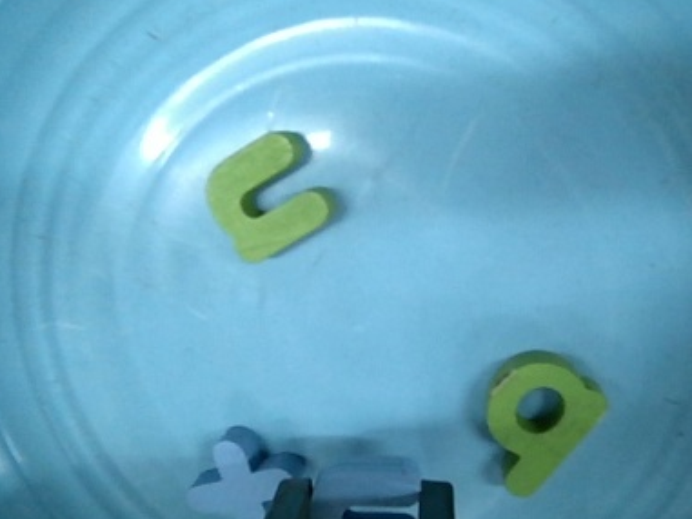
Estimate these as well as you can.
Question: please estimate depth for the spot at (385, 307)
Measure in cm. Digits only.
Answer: 16.6

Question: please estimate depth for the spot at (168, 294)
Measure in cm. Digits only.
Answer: 17.5

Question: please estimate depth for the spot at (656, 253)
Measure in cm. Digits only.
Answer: 15.0

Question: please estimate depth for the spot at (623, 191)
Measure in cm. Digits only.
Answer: 14.9

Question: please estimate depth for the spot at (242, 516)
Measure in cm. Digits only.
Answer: 17.6

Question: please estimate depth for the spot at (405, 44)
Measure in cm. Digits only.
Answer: 15.2

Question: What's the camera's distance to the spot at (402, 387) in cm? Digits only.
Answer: 16.9

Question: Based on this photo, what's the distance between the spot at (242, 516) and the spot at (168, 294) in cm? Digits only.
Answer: 5.8

